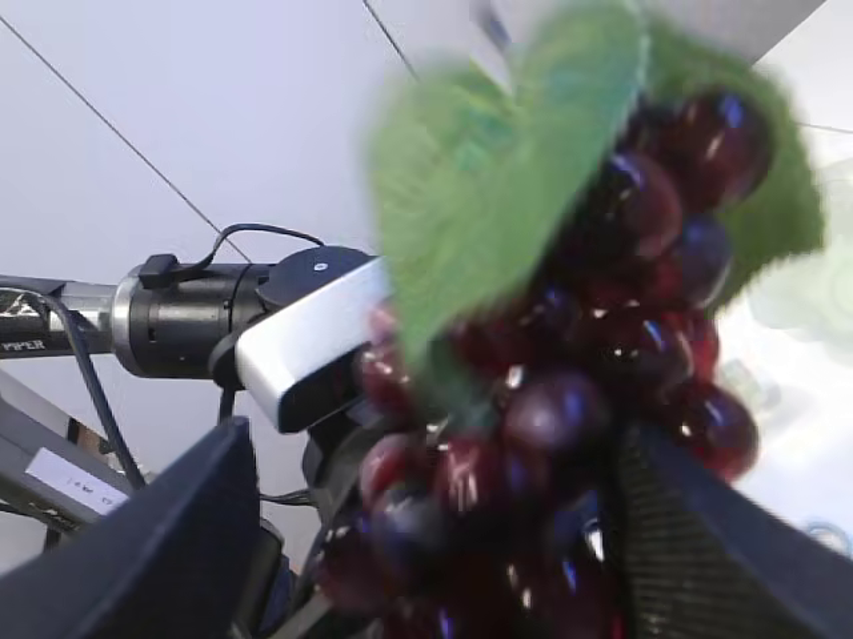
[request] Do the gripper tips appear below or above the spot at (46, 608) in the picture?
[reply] above
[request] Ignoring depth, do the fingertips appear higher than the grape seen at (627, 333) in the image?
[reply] no
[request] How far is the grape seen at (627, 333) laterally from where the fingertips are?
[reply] 3 cm to the right
